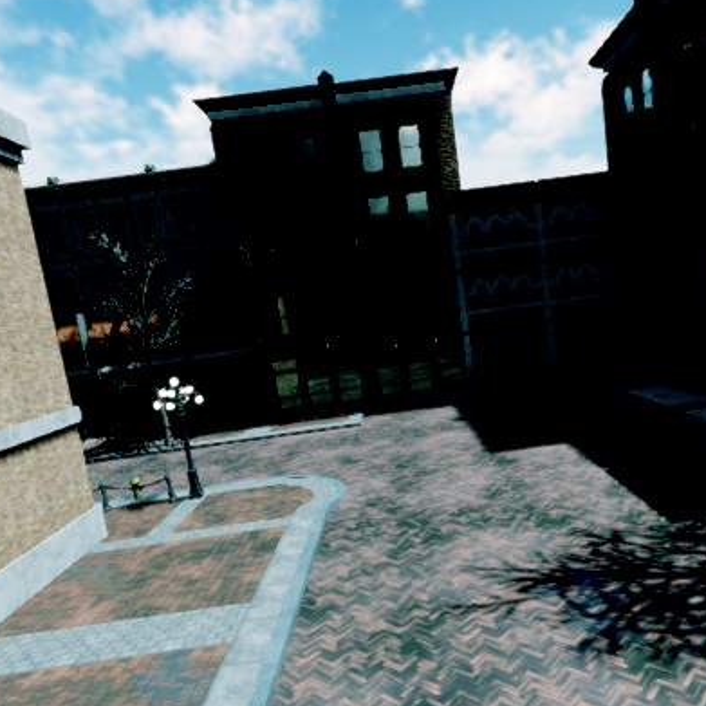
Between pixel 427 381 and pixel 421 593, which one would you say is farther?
pixel 427 381

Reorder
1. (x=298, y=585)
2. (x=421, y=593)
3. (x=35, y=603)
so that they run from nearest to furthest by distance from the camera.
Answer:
(x=421, y=593) → (x=298, y=585) → (x=35, y=603)

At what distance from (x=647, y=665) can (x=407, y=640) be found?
3.44 m

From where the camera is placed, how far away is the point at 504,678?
7.26 m

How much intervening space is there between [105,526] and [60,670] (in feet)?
22.0

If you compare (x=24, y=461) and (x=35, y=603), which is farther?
(x=24, y=461)

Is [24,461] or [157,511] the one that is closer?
[24,461]

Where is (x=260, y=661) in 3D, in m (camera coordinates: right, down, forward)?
(-1.33, 4.64, 8.49)

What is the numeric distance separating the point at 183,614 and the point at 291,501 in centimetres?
612

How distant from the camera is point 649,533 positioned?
419 inches

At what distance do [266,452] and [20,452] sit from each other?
11.1m

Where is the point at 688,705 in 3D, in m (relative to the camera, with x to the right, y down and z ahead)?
(3.97, 4.17, 6.14)

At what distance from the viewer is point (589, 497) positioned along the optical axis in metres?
13.0

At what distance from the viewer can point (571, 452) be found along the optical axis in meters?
16.8

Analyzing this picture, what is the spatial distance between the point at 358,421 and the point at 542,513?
14.3 metres

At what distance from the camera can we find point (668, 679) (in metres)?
6.62

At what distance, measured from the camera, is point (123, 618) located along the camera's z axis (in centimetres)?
1077

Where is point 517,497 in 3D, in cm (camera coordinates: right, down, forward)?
(416, 365, 1382)

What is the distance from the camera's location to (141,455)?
2671 centimetres

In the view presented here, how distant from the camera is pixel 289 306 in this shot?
93.7 ft

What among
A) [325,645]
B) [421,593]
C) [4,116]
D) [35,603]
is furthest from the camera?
[4,116]

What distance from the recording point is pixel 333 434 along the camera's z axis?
986 inches

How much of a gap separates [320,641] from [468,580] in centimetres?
288
